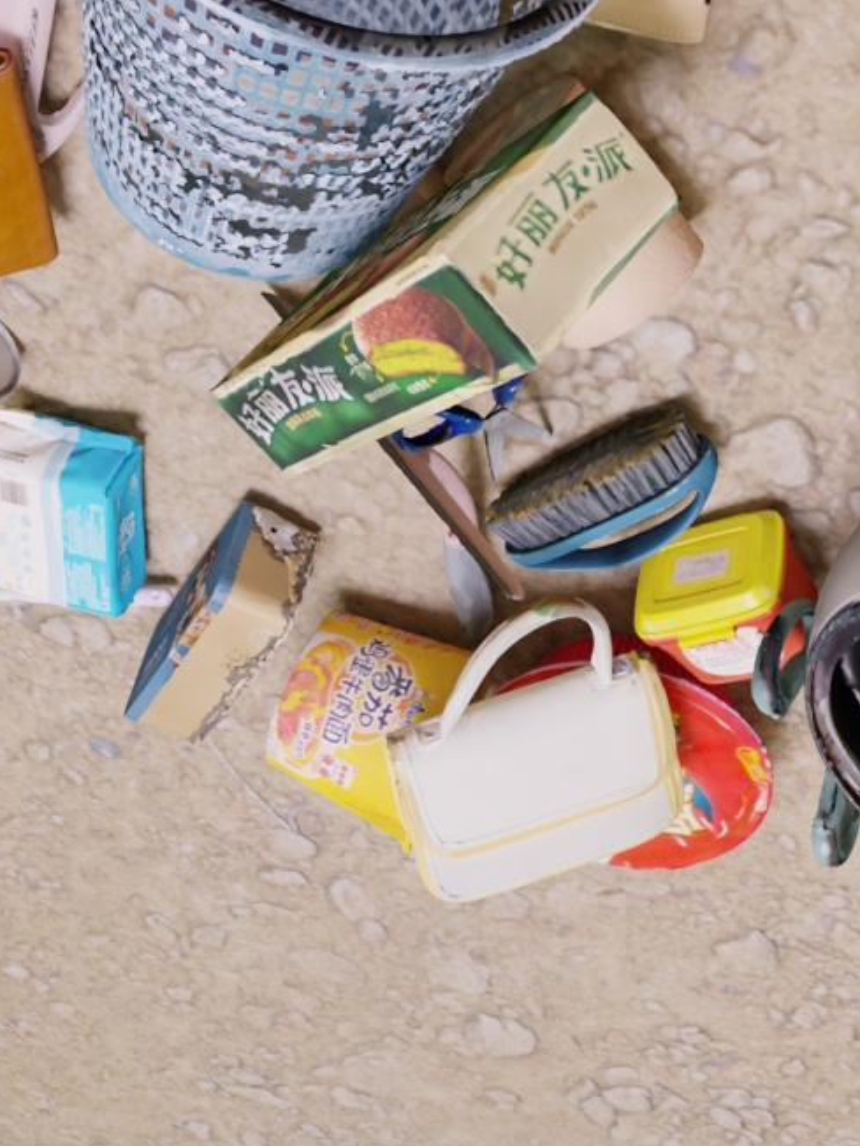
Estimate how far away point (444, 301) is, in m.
0.695
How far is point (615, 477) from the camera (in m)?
0.884
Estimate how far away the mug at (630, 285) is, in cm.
79.3
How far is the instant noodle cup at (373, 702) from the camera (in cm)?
103.1
